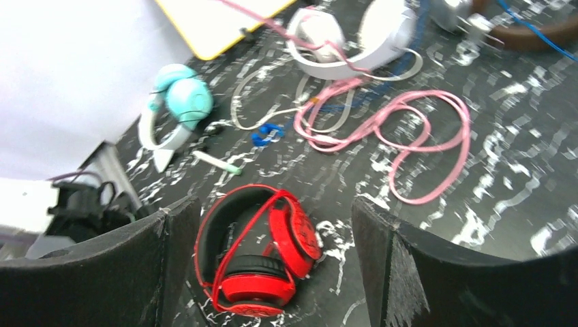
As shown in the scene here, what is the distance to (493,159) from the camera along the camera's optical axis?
33.8cm

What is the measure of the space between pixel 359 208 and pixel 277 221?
8.31 inches

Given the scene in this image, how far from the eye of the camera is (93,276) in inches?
2.63

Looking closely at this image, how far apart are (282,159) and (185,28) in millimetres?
387

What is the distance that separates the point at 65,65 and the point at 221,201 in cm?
48.9

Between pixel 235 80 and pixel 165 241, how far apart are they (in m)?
0.556

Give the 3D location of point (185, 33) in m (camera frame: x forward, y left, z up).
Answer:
(0.633, 0.224, 0.288)

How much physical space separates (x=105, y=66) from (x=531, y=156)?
31.23 inches

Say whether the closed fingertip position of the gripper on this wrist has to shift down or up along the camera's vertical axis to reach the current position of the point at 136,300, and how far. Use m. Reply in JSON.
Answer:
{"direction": "down", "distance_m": 0.022}

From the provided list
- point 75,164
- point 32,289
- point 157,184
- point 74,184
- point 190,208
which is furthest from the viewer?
point 75,164

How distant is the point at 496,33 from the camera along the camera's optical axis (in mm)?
364

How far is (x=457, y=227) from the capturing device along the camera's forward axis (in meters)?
0.324

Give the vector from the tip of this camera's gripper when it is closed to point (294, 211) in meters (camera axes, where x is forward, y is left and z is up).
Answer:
(0.205, -0.013, -0.036)

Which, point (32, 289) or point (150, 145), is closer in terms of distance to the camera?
point (32, 289)

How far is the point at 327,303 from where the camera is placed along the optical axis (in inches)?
13.83

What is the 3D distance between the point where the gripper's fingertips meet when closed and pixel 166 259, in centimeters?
5.8

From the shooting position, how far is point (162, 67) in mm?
735

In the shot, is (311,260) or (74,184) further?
(74,184)

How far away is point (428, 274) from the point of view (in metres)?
0.070

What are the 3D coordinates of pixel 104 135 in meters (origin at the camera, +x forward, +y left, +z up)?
(0.738, 0.465, 0.077)

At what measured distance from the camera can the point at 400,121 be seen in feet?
1.348

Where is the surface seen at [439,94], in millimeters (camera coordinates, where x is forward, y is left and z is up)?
(400, -204, 98)

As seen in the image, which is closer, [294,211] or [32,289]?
[32,289]

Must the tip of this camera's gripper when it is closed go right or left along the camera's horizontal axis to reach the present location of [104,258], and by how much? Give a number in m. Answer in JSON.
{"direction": "left", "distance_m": 0.037}

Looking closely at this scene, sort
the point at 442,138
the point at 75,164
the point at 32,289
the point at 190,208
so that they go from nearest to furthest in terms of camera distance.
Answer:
the point at 32,289 < the point at 190,208 < the point at 442,138 < the point at 75,164

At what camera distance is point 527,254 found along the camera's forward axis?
0.288 metres

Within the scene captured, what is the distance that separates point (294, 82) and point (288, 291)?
35.9cm
